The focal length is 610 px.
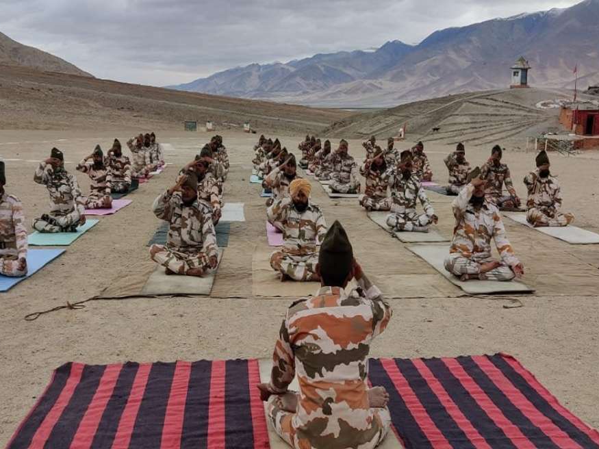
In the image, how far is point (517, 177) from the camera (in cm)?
2030

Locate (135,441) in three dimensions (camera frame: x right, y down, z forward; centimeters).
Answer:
(-112, 148, 414)

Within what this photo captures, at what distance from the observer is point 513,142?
37299mm

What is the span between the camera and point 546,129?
38.1m

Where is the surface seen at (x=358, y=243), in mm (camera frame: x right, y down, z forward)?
(1010, 324, 10478)

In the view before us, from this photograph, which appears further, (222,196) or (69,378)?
(222,196)

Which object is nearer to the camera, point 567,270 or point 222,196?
point 567,270

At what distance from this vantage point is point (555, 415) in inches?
183

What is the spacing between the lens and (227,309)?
6.97m

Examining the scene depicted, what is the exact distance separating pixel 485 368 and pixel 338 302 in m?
2.44

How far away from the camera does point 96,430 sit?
14.0 ft

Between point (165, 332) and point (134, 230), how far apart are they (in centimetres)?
530

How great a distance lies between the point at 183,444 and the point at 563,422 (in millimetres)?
2770

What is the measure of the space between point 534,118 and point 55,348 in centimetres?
4127

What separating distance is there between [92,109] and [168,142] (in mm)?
17397

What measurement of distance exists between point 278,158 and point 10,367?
9500mm

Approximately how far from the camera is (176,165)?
73.6ft

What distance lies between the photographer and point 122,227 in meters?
11.4

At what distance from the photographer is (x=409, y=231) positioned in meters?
11.2

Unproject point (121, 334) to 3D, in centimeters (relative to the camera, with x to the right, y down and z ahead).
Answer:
(-182, 112, 620)

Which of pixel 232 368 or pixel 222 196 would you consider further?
pixel 222 196

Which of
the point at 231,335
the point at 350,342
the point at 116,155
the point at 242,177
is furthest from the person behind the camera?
the point at 242,177

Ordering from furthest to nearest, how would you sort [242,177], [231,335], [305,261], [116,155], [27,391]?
[242,177] → [116,155] → [305,261] → [231,335] → [27,391]
